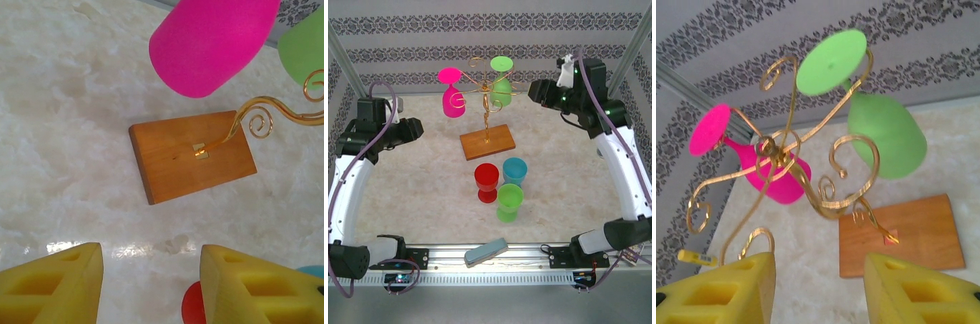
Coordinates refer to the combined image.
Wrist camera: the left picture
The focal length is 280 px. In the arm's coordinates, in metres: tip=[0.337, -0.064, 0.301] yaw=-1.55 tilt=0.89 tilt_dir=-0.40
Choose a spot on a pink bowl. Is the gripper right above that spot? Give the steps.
Pink bowl: at (215, 34)
Where the gripper would land: (44, 252)
Gap right in the picture ≈ 0.072 m
Gap up in the picture ≈ 0.154 m
Picture right, in the arm's axes = (cos(yaw), sin(yaw)) = (cos(-1.55), sin(-1.55)) = (0.021, -1.000)
Picture up, in the arm's axes = (-sin(yaw), cos(yaw)) = (1.000, 0.021)
Move = gap right * picture right + gap up * picture up = 0.072 * (0.021, -1.000) + 0.154 * (1.000, 0.021) = (0.156, -0.069) m
Target = tip + move = (0.337, -0.064) + (0.156, -0.069) = (0.493, -0.133) m
Length of the move = sqrt(0.156^2 + (-0.069)^2) = 0.171 m
Lined up (within 0.02 m)? 0.171 >= 0.02, so no
